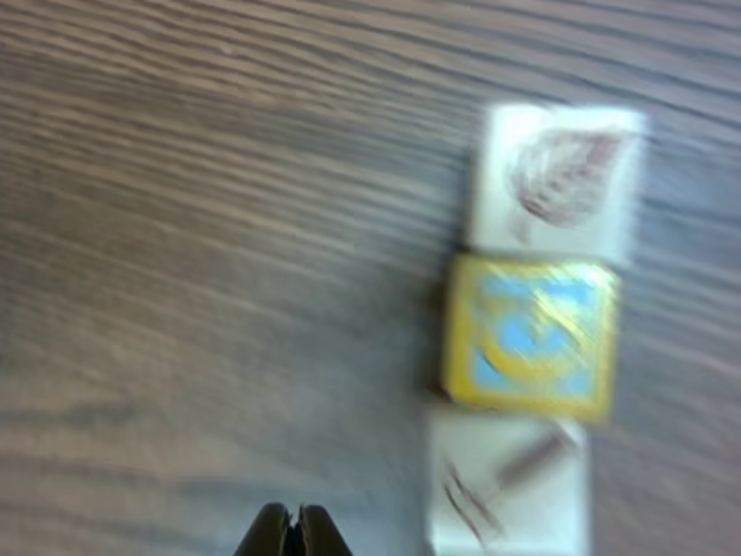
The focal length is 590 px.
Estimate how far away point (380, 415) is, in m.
0.155
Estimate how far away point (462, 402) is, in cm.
12.1
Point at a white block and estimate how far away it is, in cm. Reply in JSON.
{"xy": [560, 168], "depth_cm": 11.5}
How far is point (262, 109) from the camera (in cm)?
16.1
